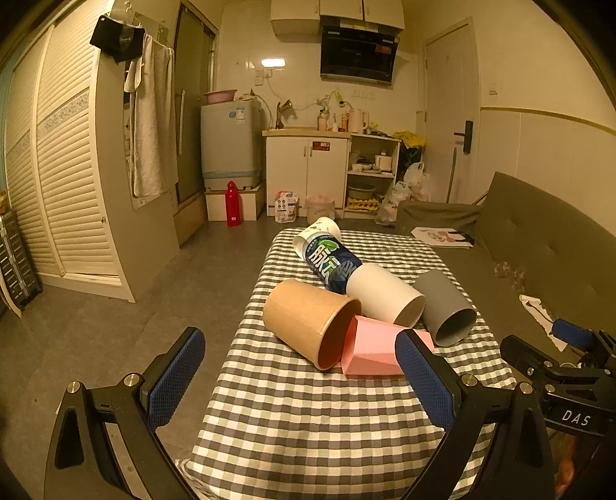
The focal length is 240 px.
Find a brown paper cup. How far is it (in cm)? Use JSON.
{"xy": [311, 318], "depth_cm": 22.7}
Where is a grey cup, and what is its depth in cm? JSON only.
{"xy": [443, 304], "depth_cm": 26.6}
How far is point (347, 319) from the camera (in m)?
0.273
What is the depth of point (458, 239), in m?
1.074
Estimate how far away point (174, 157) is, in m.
1.309
